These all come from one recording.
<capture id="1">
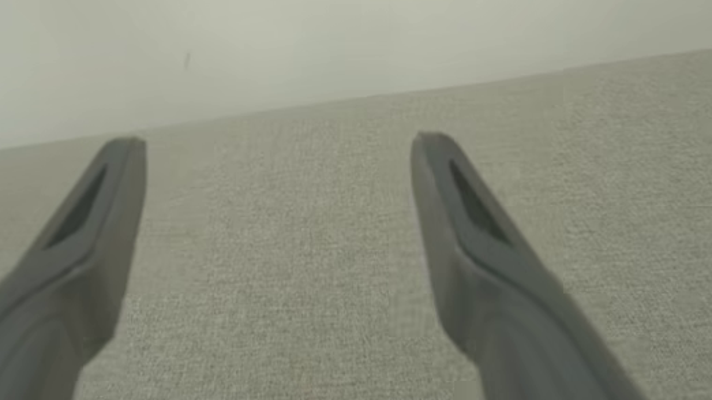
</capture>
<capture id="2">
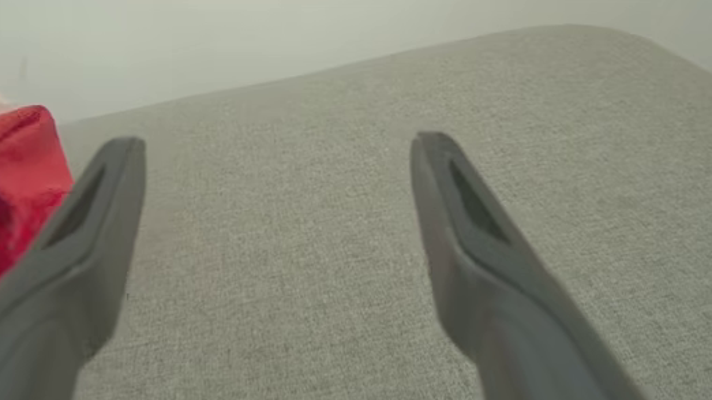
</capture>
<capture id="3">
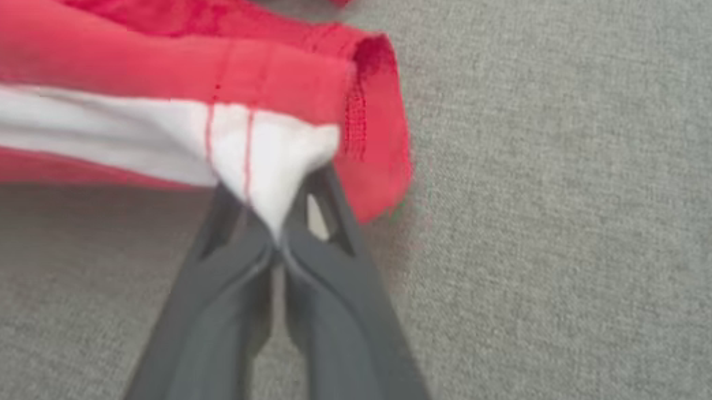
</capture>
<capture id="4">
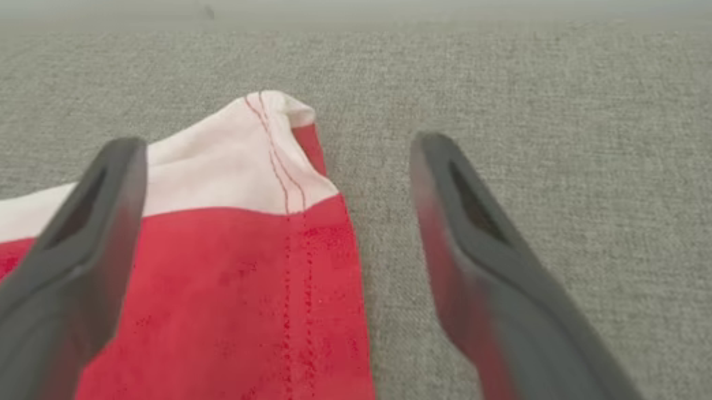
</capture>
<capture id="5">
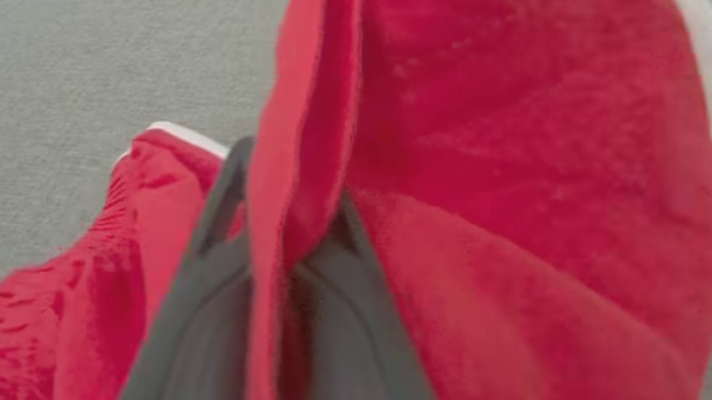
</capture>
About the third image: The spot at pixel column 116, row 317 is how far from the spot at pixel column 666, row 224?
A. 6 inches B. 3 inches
A

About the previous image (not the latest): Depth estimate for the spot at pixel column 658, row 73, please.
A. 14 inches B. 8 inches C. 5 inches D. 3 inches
B

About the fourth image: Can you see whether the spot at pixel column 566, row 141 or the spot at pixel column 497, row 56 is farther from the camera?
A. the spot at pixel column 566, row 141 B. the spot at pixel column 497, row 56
B

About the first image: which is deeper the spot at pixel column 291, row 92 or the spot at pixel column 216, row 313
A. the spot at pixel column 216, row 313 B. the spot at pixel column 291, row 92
B

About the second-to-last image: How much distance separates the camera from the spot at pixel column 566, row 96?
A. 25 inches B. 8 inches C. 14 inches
B

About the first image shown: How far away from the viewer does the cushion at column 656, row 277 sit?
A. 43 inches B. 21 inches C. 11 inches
C

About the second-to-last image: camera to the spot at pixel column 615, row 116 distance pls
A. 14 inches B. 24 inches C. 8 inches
C

